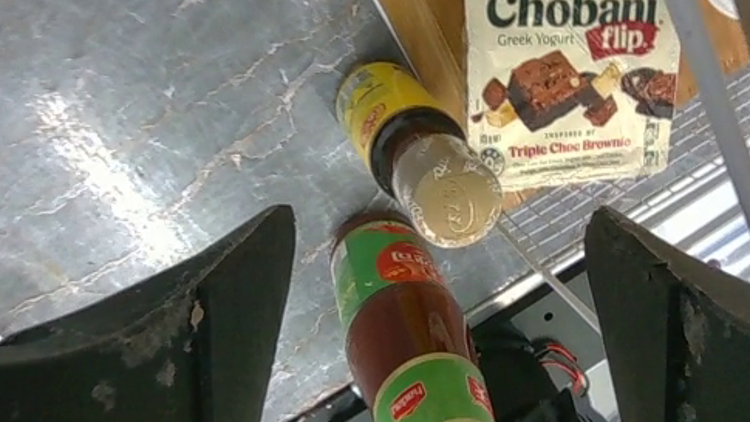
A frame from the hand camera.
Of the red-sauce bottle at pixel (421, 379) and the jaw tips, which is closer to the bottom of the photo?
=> The red-sauce bottle at pixel (421, 379)
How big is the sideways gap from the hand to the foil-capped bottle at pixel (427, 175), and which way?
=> 3 mm to the left
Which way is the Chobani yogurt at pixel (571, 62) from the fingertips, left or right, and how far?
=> 61 mm to the right
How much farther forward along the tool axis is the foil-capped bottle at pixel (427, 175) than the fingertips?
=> Around 24 mm
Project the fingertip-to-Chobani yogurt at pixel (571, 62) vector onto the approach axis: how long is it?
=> Around 125 mm
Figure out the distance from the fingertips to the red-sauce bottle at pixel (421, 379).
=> Around 89 mm
